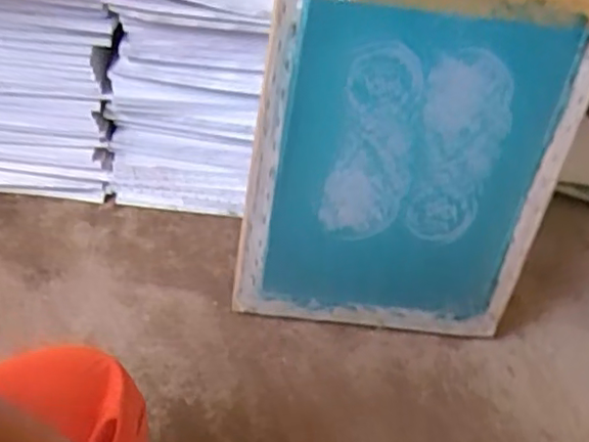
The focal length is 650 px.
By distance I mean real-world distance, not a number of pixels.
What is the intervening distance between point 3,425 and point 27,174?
64.5 cm

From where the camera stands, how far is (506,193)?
0.804m

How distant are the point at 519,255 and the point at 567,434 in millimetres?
227

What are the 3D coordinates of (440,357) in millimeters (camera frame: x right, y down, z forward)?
(195, 185, 886)

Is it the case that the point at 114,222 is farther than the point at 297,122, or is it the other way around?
the point at 114,222

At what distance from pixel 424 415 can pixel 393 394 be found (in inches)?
1.81

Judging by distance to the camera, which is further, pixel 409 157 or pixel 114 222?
pixel 114 222

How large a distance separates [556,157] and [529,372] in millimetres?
293

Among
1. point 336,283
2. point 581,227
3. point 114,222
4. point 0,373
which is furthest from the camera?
point 581,227

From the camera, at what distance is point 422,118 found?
29.79 inches

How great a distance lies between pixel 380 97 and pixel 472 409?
0.408 meters

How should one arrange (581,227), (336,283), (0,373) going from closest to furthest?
(0,373) → (336,283) → (581,227)

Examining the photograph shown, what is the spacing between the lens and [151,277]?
2.975ft

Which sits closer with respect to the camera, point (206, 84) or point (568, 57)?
point (568, 57)

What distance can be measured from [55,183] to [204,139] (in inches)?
9.33

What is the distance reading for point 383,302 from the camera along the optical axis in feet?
2.889

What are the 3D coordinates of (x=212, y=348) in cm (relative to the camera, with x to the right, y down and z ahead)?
(-10.9, 16.8, 84.1)

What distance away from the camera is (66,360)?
1.741 feet

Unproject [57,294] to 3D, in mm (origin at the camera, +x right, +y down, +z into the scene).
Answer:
(-320, 99, 851)

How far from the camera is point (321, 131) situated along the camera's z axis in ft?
2.500

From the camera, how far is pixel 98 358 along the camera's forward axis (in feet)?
1.759

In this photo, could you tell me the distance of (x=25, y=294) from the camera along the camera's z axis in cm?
85.1

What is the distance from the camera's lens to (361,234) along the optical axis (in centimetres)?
83.3
